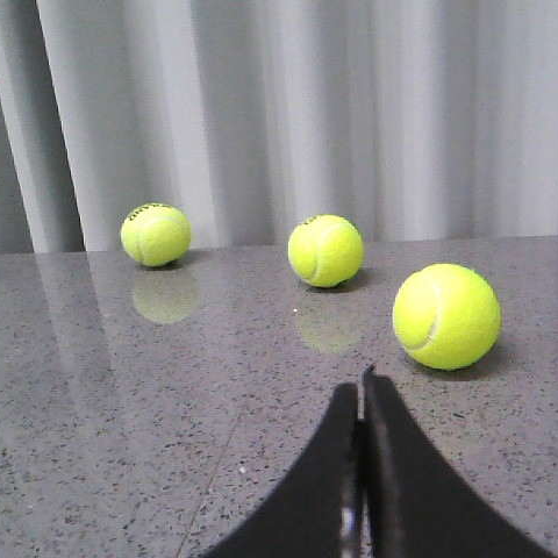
The width across the Wilson tennis ball located at (155, 231) works out to 2.7 inches.
From the viewpoint of this photo, the Wilson tennis ball located at (155, 231) is 22.6 inches away.
